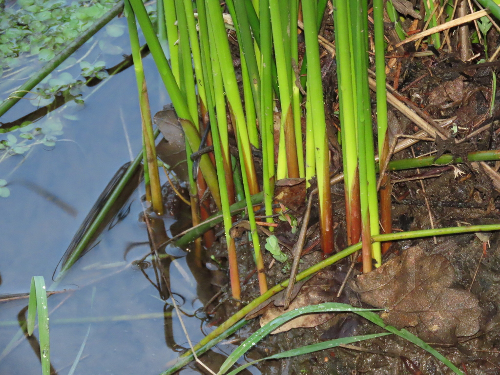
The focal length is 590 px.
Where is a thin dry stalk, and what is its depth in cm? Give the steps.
Pixel: (425, 199)
Endpoints: (412, 147), (436, 243)
Size in pixels = √((436 − 412)² + (243 − 147)²) = 99 px
True size ≈ 7.0 cm
Depth = focal length × true size / size in pixels = 590 × 7.0 / 99 = 41.7 cm
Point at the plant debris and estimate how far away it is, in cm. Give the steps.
Pixel: (421, 297)
Endpoints: (361, 275), (478, 324)
Size in pixels = √((478 − 361)² + (324 − 275)²) = 127 px
True size ≈ 8.5 cm
Depth = focal length × true size / size in pixels = 590 × 8.5 / 127 = 39.5 cm
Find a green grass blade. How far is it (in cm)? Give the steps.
Pixel: (32, 308)
Endpoints: (30, 335), (33, 276)
Size in pixels = √((33 − 30)² + (335 − 276)²) = 59 px
True size ≈ 3.7 cm
Depth = focal length × true size / size in pixels = 590 × 3.7 / 59 = 37.0 cm
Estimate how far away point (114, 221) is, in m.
0.55
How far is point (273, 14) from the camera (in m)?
0.37
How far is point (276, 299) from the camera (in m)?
0.42
